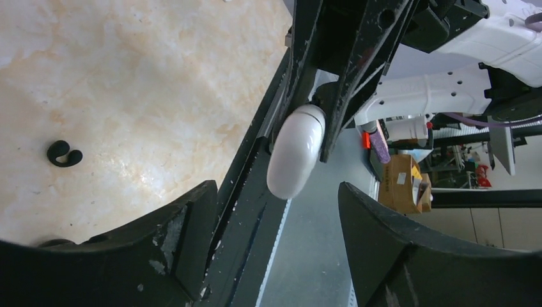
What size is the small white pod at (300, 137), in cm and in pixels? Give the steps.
Physical span ≈ 5.4 cm
Opposite edges: (280, 198), (311, 105)
Span in pixels = √((311 - 280)² + (198 - 105)²) = 98 px
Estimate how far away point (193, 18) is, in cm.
41.1
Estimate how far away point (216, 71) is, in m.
0.437
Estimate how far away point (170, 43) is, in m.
0.373
